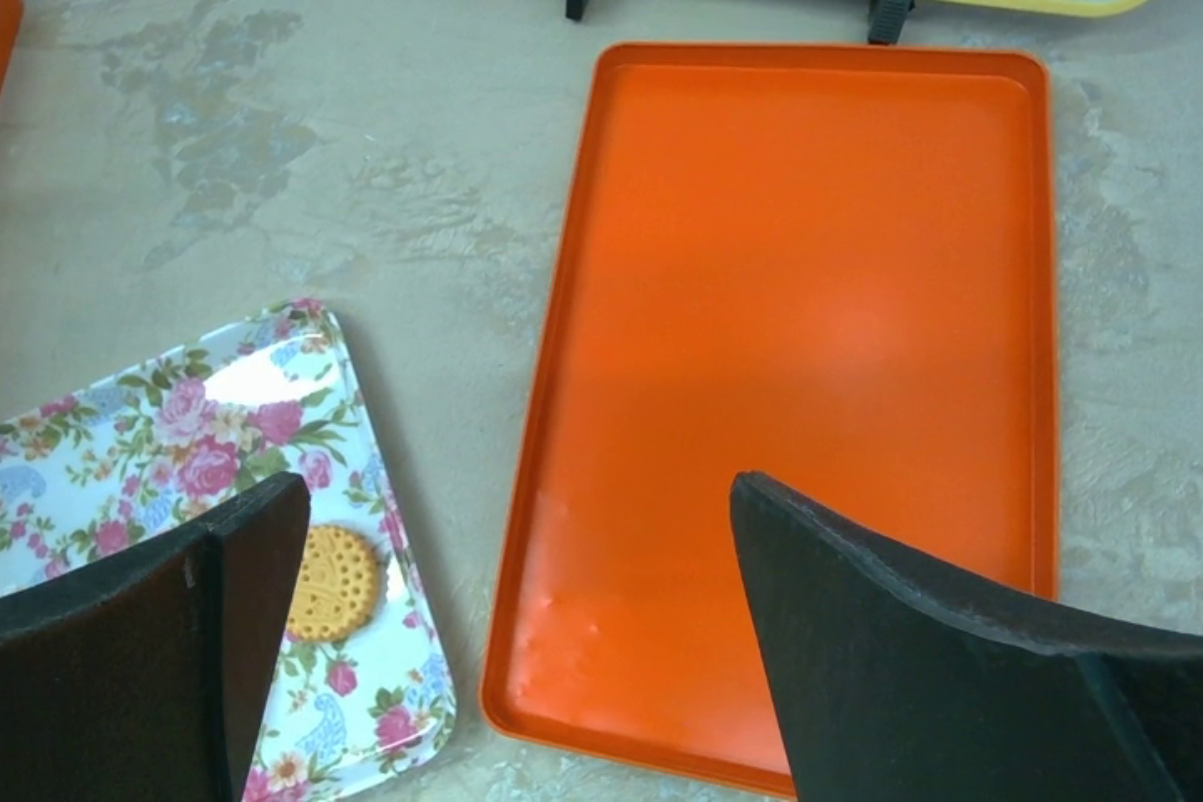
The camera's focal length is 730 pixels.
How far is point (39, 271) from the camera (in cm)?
39.2
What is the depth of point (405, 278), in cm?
35.2
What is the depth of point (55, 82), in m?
0.432
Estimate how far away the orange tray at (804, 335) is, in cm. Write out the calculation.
Actual size: about 20.6 cm
Edges: (540, 362), (1056, 452)
Apparent size = sqrt((1056 - 540)^2 + (452 - 362)^2) = 524 px
Distance from the camera = focal length * actual size / apparent size = 730 * 20.6 / 524 = 28.7 cm
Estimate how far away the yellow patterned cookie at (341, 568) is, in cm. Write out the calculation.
Actual size: about 4.5 cm
Edges: (325, 641), (350, 530)
Apparent size = sqrt((350 - 325)^2 + (641 - 530)^2) = 114 px
Distance from the camera = focal length * actual size / apparent size = 730 * 4.5 / 114 = 28.8 cm
